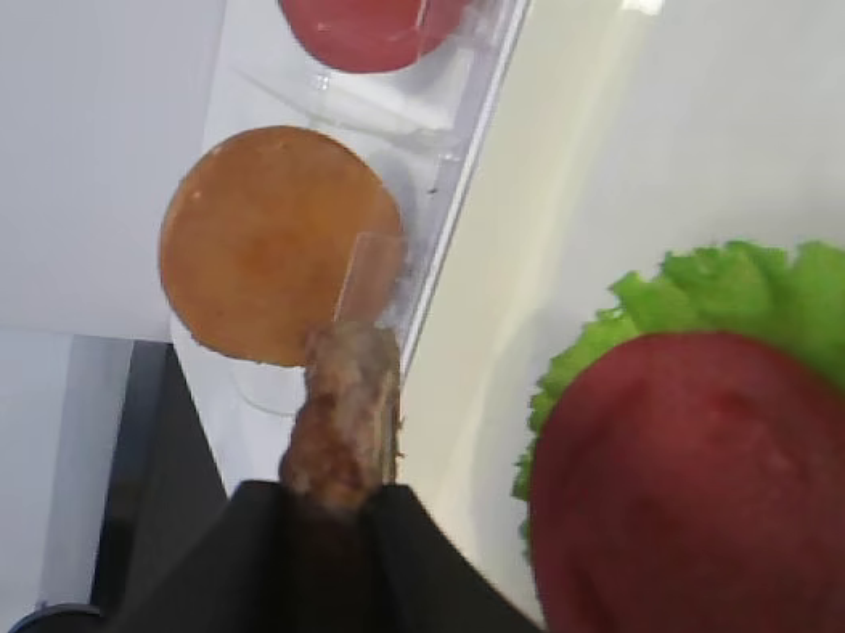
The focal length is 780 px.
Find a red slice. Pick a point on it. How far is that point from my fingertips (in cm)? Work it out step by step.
Where the fingertips would meet: pixel (332, 522), depth: about 12.2 cm
Red slice: pixel (357, 36), depth: about 28.1 cm
Ahead = object depth - fingertip depth = 28.1 - 12.2 = 15.9 cm
Right of the fingertips: about 0.8 cm
Down from the fingertips: about -14.1 cm
Distance = sqrt(ahead^2 + right^2 + down^2) = sqrt(15.9^2 + 0.8^2 + (-14.1)^2) = 21.3 cm
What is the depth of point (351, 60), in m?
0.287
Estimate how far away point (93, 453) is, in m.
0.911
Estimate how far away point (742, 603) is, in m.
0.137
